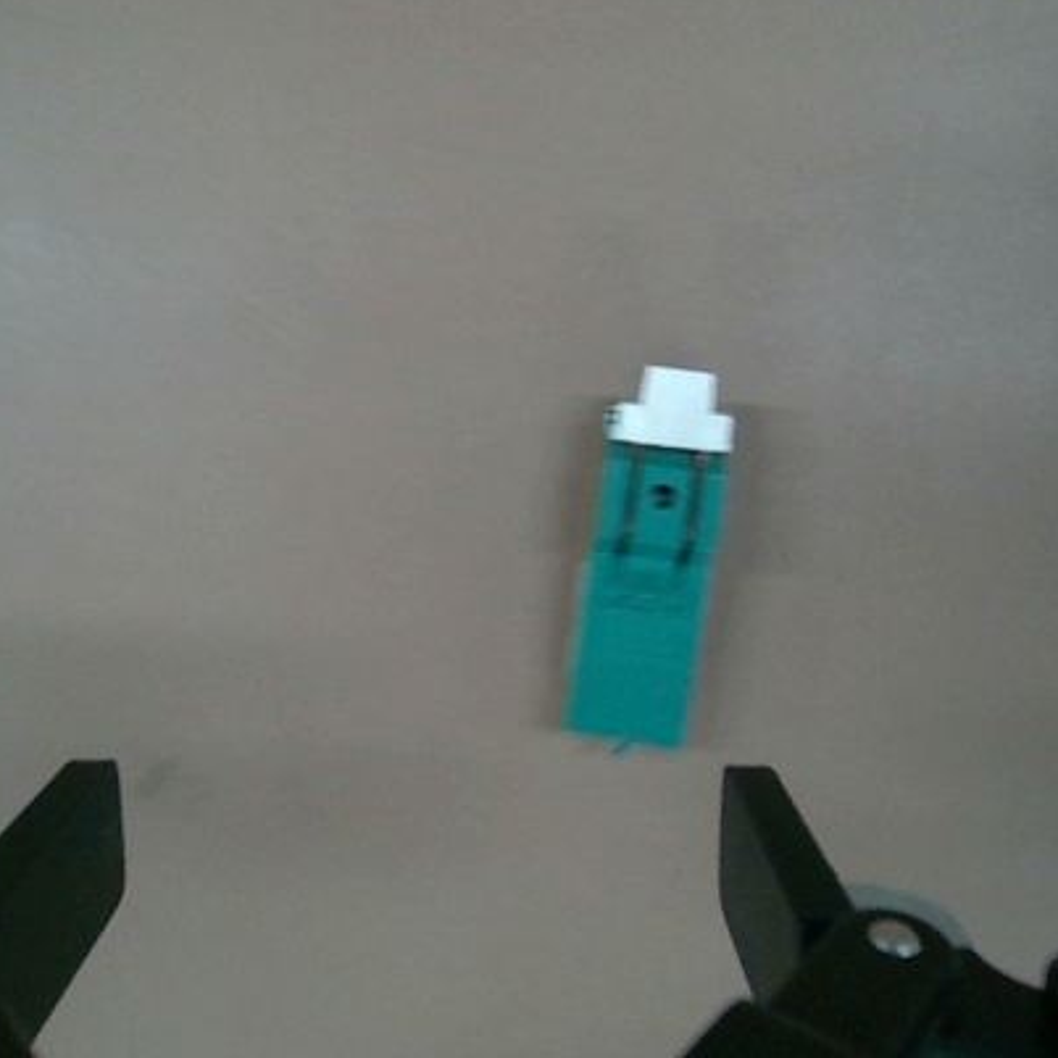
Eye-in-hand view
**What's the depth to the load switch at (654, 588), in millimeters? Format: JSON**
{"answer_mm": 359}

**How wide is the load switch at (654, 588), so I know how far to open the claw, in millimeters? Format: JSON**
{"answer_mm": 44}

